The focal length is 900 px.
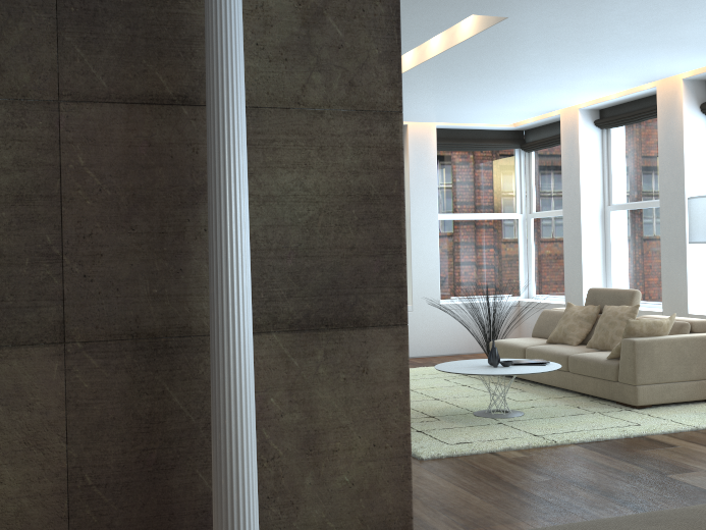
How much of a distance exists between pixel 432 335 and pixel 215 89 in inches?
328

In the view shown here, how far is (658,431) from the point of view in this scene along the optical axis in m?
6.47

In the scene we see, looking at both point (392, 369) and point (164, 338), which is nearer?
point (164, 338)

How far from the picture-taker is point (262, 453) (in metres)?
4.04

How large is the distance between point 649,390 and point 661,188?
2682 mm

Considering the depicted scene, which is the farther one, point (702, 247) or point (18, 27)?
point (702, 247)

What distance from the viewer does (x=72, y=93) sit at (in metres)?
3.77

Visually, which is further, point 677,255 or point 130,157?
point 677,255

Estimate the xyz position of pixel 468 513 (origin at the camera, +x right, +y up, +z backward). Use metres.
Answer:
(0.59, -1.27, -4.64)

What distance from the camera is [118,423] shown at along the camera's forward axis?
151 inches

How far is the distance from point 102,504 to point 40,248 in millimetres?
1099

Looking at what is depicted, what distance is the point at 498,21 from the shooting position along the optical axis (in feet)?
21.4

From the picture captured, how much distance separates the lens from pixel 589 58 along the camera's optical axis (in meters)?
7.81

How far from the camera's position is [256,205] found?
4.02 metres

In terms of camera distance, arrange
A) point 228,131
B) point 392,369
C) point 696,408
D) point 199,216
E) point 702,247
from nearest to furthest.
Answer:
point 228,131, point 199,216, point 392,369, point 696,408, point 702,247

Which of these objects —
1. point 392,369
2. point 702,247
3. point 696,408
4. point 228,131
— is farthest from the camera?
point 702,247

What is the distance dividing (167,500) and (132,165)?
1.44 metres

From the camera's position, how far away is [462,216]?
12.2 metres

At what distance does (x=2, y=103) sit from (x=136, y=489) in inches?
66.8

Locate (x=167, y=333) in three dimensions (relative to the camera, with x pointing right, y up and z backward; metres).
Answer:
(-0.80, -0.30, -3.90)

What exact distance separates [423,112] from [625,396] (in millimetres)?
4488

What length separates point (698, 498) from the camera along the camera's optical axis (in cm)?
478

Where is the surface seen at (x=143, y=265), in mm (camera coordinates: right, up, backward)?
(-894, -2, -3865)
